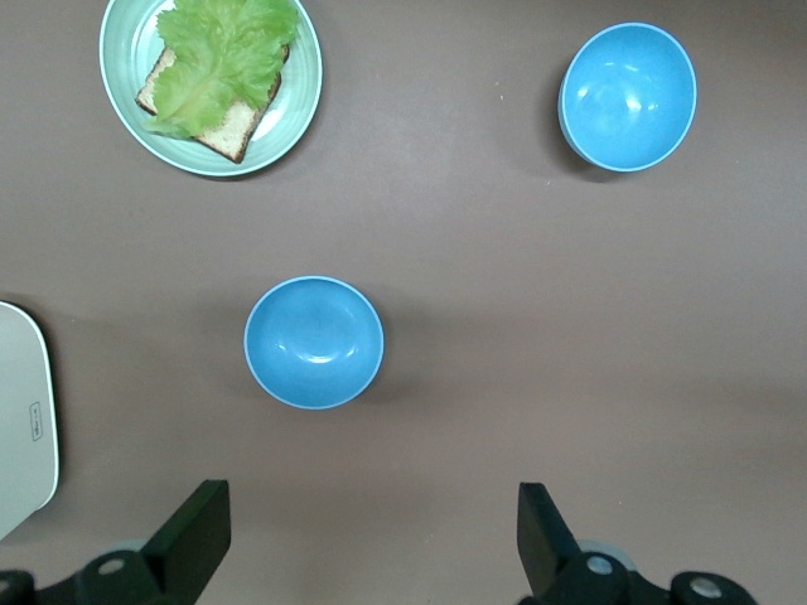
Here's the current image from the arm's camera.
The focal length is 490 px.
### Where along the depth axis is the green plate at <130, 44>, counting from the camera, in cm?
45.2cm

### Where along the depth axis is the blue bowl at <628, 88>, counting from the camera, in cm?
50.3cm

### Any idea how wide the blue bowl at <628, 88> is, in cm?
13.2cm

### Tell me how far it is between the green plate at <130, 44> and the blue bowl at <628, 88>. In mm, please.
491mm

